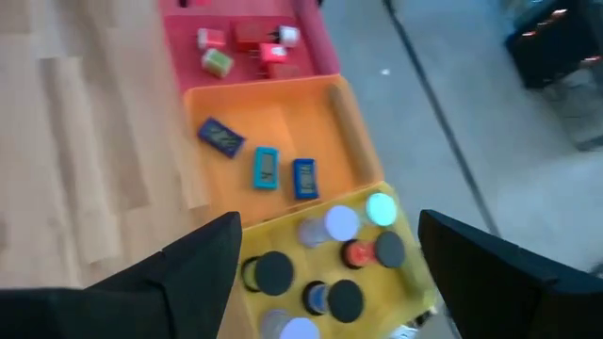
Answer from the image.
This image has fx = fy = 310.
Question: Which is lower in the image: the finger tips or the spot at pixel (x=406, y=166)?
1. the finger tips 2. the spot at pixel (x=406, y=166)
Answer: 1.

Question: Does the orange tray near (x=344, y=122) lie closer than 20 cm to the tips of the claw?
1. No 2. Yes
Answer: 1.

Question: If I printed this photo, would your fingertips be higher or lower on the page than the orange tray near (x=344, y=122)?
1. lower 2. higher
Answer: 1.

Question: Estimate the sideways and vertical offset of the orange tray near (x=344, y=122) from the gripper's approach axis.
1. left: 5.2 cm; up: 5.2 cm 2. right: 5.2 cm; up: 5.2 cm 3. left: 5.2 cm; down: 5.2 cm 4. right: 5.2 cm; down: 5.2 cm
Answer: 4.

